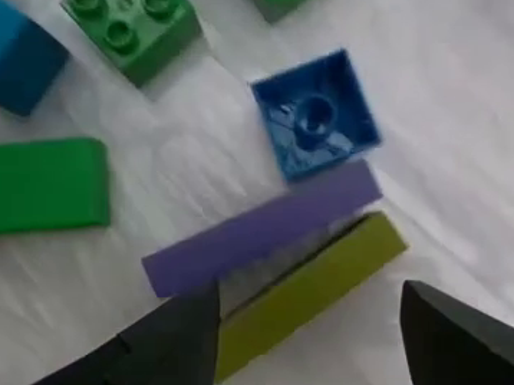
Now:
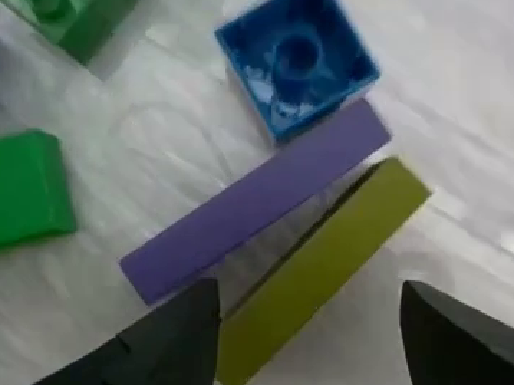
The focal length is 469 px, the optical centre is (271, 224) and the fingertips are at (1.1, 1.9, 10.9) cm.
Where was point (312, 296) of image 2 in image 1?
[299, 313]
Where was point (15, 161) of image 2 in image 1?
[69, 161]
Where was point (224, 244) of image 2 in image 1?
[232, 259]
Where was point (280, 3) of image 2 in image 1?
[310, 70]
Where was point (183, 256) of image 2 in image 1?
[196, 263]
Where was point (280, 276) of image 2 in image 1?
[276, 292]
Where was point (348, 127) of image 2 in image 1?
[347, 181]
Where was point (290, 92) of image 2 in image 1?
[306, 142]
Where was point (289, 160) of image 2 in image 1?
[296, 199]
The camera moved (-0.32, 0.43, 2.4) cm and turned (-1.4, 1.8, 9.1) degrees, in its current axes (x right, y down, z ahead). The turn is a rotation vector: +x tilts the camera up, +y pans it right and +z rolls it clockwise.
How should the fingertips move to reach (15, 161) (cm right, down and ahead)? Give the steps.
Match in image 1: (69, 161)
Lens distortion: small, but there's too little parallax to triangulate reliably
Depth ≈ 13.1 cm
Right of the camera = (x − centre x) × depth / focal length = (15 − 271) × 13.1 / 469 = -7.2 cm
Down from the camera = (y − centre y) × depth / focal length = (161 − 224) × 13.1 / 469 = -1.8 cm
From the fingertips = (right, down, depth) − fingertips = (-7.2, -1.8, 13.1) − (1.1, 1.9, 10.9) = (-8.3, -3.7, 2.2) cm
Would the fingertips close on that exact spot? no
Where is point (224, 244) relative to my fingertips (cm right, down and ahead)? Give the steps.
Match in image 1: (232, 259)
Lens distortion: small
Corrected for the turn = (232, 259) rotated by (1.4, -1.8, -9.1) degrees = (222, 255)
Parallax in y = 255 − 244 = 11 px
Pixels from centre = 255 − 224 = 31 px
Depth = (focal length × move down − pixels from centre × move ahead) / parallax = (469 × 0.43 − 31 × 2.4) / 11 = (201.67 − 74.4) / 11 = 127.27 / 11 = 11.6 cm
Right of the camera = (x − centre x) × depth / focal length = (224 − 271) × 11.6 / 469 = -1.2 cm
Down from the camera = (y − centre y) × depth / focal length = (244 − 224) × 11.6 / 469 = 0.5 cm
From the fingertips = (right, down, depth) − fingertips = (-1.2, 0.5, 11.6) − (1.1, 1.9, 10.9) = (-2.3, -1.4, 0.7) cm
Would the fingertips close on that exact spot? maybe
